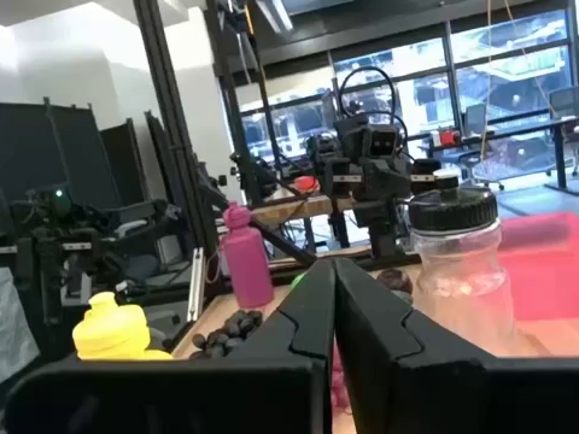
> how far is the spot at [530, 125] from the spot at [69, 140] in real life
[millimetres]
4722
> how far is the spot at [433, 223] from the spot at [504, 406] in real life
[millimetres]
273
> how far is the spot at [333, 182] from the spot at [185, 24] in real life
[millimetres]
4227
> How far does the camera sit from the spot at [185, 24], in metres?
4.150
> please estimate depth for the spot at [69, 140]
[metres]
2.780
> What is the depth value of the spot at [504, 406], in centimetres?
3.5
